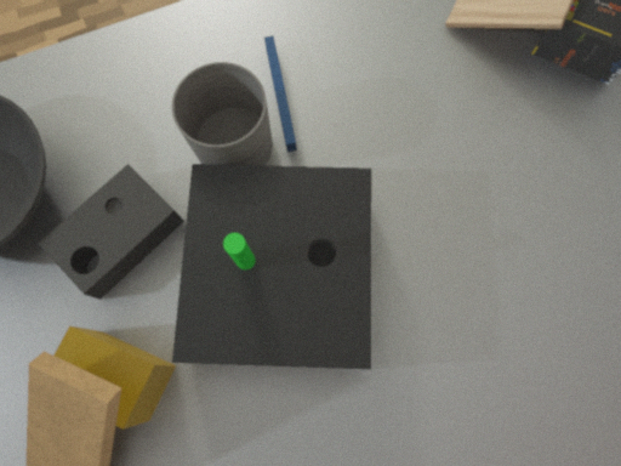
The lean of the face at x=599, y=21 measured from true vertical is 90°.
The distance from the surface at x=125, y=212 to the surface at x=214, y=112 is 0.104 m.
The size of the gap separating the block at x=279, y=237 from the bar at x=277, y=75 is 0.031 m.
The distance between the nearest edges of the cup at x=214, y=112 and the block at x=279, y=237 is 0.005 m.
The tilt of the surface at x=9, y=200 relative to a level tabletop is 0°.
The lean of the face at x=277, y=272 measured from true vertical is 90°.
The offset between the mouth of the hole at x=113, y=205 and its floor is 0.003 m.
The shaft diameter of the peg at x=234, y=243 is 0.012 m.
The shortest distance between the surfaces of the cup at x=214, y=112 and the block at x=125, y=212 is 0.038 m.
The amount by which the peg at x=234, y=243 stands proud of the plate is 0.045 m.
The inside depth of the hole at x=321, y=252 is 0.011 m.
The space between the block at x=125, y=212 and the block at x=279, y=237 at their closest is 0.015 m.
